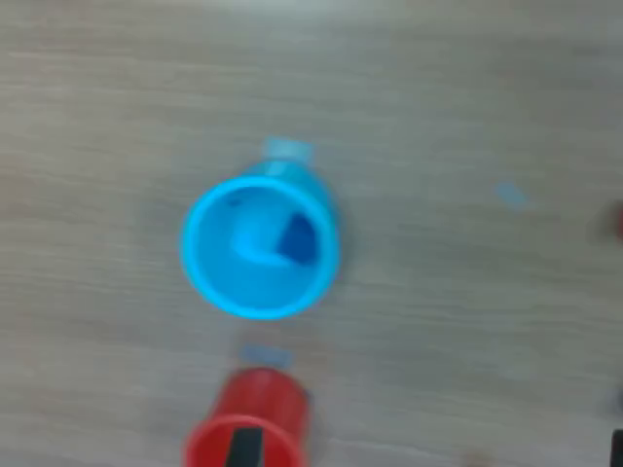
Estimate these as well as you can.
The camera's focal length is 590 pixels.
In camera coordinates, the dark blue cube at <298, 239> has a depth of 42.8 centimetres.
The range from the camera to the light blue cup at <258, 245> is 44.8 centimetres.
The red cup at <261, 397> is at a depth of 46.0 centimetres.
Seen from the camera, pixel <422, 171> lies at a depth of 41.9 centimetres.
In camera coordinates, pixel <479, 240> has a depth of 43.5 centimetres.
